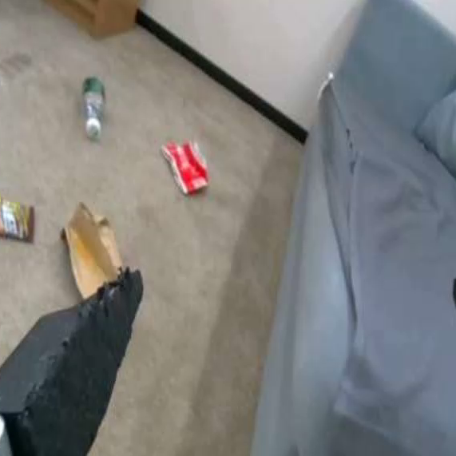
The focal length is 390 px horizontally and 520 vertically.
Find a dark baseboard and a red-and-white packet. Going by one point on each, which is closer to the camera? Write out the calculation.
Dark baseboard: at (246, 94), depth ≈ 172.1 cm
Red-and-white packet: at (185, 158), depth ≈ 105.8 cm
Depths: 105.8 < 172.1
Closer to the camera: red-and-white packet
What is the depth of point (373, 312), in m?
0.40
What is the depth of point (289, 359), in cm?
52.8
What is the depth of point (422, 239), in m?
0.62
